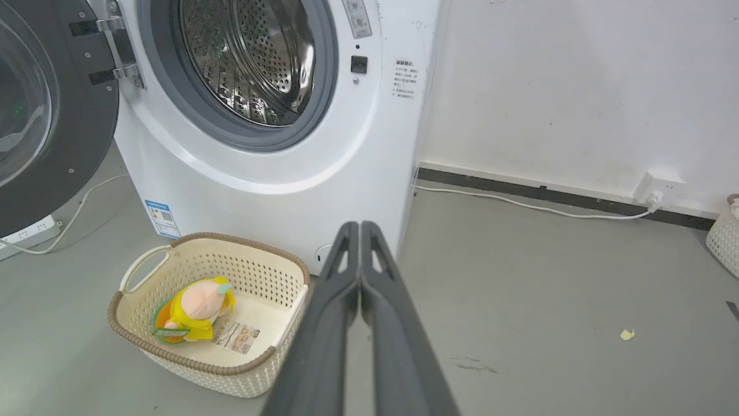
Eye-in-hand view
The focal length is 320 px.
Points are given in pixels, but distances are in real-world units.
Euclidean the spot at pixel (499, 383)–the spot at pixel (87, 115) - 0.848 m.
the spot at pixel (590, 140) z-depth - 0.908 m.
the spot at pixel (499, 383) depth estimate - 0.578 m.
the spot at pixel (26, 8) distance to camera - 0.371 m.
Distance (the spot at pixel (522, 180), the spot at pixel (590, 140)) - 0.204 m.
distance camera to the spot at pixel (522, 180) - 1.016 m.
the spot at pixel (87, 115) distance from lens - 0.482 m.
